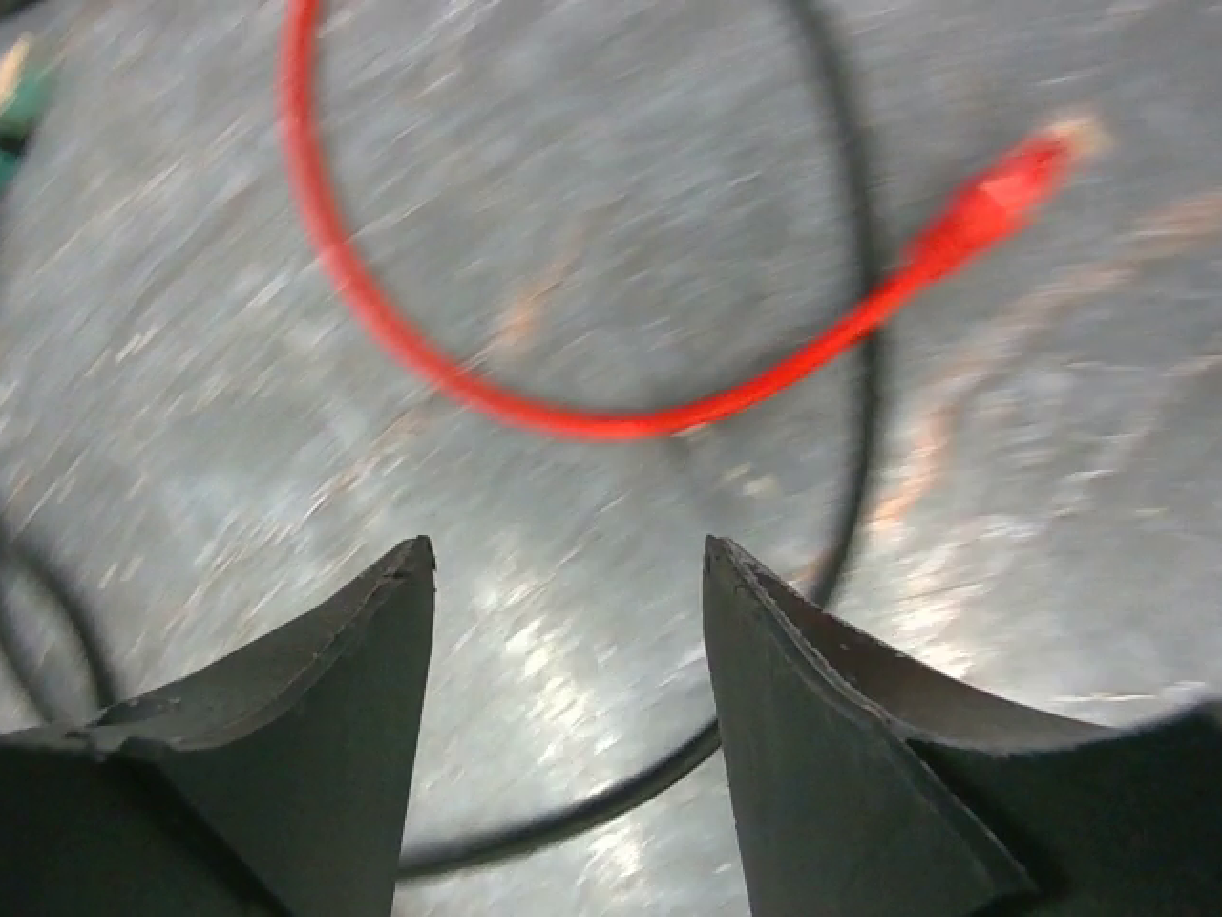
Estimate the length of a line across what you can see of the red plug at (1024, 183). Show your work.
Physical span ~ 5.6 cm
Opposite edges: (909, 271), (1097, 128)
Span in the image = sqrt((1097 - 909)**2 + (271 - 128)**2) = 236 px
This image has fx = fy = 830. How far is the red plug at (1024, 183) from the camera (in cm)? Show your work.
Depth = focal length * physical span / span in the image = 830 * 5.6 / 236 = 19.7 cm
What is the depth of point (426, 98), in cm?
23.4
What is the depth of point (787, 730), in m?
0.089
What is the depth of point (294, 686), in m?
0.081
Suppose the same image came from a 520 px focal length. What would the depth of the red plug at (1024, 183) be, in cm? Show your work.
Depth = focal length * physical span / span in the image = 520 * 5.6 / 236 = 12.3 cm
